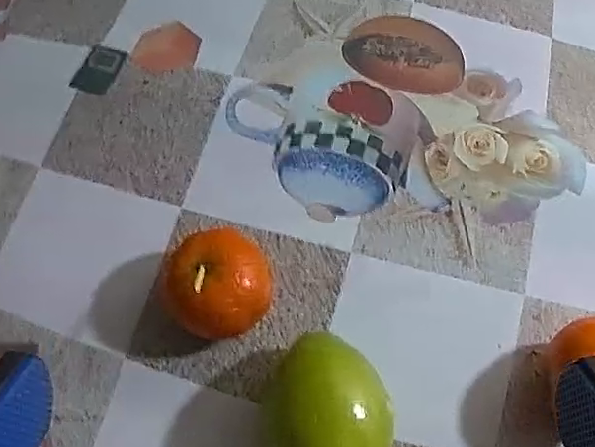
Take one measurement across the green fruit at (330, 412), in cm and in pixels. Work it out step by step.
True size ≈ 3.8 cm
Endpoints: (263, 424), (390, 403)
Size in pixels = √((390 − 263)² + (424 − 403)²) = 129 px
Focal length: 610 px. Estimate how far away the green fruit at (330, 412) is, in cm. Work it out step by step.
Distance = focal length × true size ÷ size in pixels = 610 × 3.8 ÷ 129 = 18.0 cm
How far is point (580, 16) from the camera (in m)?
0.27
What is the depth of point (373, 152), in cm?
23.7
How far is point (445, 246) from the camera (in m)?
0.22
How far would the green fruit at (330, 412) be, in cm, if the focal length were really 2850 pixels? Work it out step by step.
Distance = focal length × true size ÷ size in pixels = 2850 × 3.8 ÷ 129 = 84.0 cm
